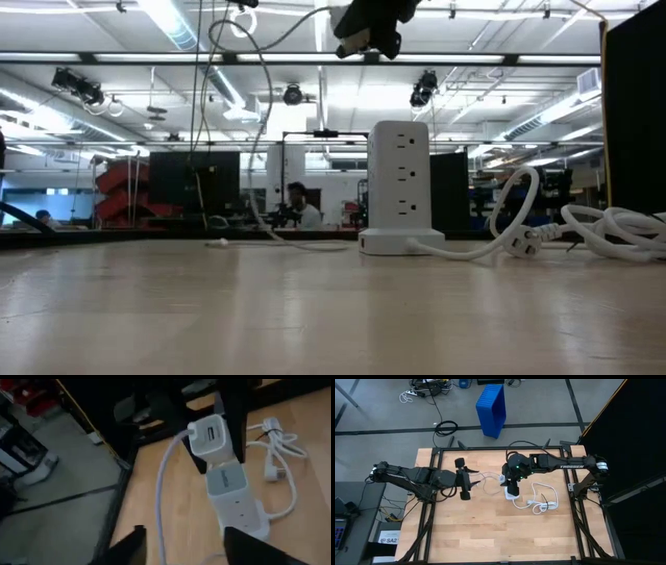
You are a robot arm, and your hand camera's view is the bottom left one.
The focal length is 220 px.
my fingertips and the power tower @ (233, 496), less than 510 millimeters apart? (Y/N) Y
